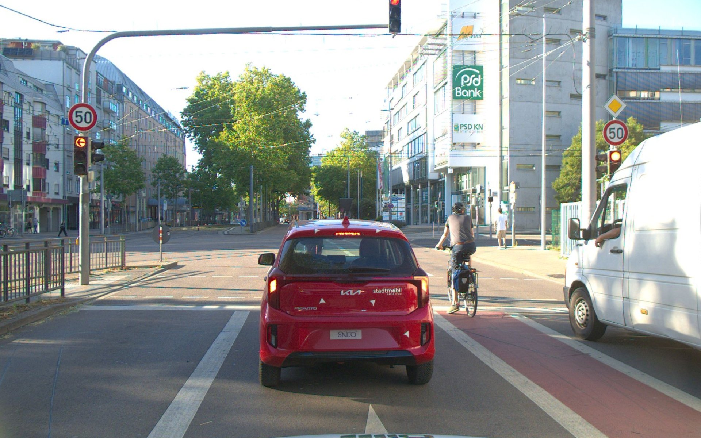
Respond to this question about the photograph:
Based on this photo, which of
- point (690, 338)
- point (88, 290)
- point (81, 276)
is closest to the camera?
point (690, 338)

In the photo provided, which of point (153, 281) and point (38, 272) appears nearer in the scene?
point (38, 272)

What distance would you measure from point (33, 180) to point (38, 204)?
2963 millimetres

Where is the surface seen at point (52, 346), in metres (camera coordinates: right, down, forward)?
(-3.61, 1.48, 7.00)

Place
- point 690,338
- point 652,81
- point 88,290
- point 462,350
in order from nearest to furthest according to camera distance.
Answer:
point 690,338 → point 462,350 → point 88,290 → point 652,81

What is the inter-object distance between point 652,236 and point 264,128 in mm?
57002

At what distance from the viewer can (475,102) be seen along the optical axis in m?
67.0

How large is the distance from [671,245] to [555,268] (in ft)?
39.7

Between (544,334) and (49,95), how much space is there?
3200 inches

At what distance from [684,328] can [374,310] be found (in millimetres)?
3216

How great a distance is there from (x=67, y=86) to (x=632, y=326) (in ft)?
274

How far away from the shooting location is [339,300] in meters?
5.05

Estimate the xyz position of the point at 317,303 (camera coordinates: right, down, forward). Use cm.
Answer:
(-34, 72, 507)

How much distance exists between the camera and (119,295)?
1148 centimetres

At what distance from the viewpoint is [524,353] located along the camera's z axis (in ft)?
22.5

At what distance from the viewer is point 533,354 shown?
6.80 m

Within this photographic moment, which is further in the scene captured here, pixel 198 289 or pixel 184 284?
pixel 184 284

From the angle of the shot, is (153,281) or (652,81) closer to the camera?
(153,281)

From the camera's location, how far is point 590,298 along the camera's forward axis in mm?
7852

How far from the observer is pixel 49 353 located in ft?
21.8

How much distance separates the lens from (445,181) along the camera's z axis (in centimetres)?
7589

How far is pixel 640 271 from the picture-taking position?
6.62m

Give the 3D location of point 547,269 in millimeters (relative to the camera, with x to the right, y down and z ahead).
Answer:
(5642, 1538, 17439)
